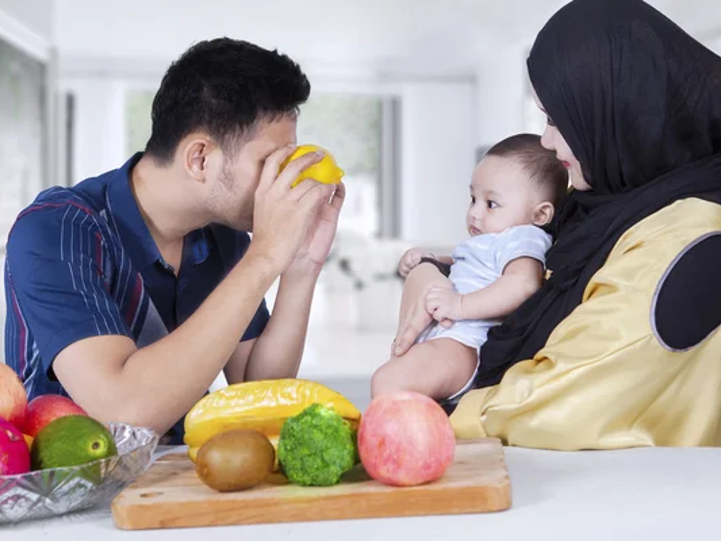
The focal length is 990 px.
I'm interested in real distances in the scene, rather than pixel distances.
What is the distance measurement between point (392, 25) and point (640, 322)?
23.7 ft

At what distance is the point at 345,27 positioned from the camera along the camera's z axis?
847 centimetres

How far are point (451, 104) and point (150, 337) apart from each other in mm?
8922

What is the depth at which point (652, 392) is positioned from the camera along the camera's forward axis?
4.65ft

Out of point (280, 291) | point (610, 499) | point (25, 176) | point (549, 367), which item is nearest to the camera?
point (610, 499)

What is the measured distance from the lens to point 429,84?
1045cm

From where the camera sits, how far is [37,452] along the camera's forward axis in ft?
3.50

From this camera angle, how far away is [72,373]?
4.93ft

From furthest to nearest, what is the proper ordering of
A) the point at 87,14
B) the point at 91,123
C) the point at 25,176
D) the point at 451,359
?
1. the point at 91,123
2. the point at 87,14
3. the point at 25,176
4. the point at 451,359

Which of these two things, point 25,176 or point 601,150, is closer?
point 601,150

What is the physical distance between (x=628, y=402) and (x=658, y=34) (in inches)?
22.1

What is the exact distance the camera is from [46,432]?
1079 mm

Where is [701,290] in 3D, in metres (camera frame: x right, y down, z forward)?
(0.48, 0.03, 1.40)

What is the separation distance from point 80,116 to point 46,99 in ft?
14.0

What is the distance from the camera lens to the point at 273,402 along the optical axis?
1204 mm

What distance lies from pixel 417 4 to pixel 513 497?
672cm

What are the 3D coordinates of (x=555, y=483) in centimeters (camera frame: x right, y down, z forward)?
(23, 25, 118)

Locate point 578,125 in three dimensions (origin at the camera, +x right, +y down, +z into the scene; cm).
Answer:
(34, -23, 156)

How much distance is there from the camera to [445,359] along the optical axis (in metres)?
1.70

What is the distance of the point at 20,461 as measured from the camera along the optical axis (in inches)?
40.7

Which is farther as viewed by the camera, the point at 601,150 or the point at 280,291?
the point at 280,291

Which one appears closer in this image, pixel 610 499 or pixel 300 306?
pixel 610 499

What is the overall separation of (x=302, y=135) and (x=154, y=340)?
902 cm
